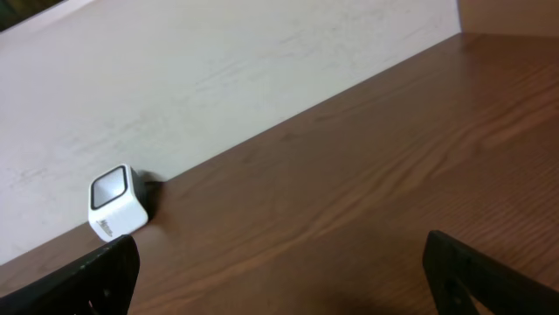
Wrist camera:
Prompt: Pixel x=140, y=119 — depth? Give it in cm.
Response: Approximately 56.3 cm.

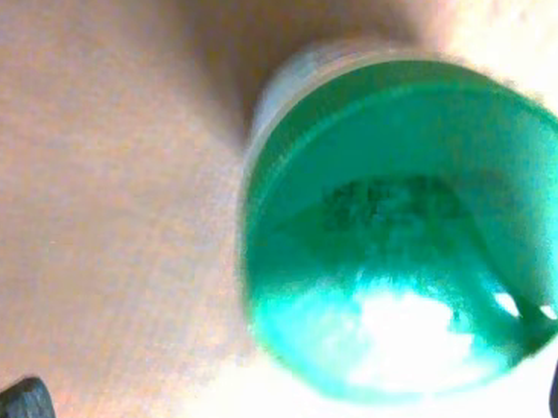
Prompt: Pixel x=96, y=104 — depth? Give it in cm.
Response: Approximately 16.4 cm.

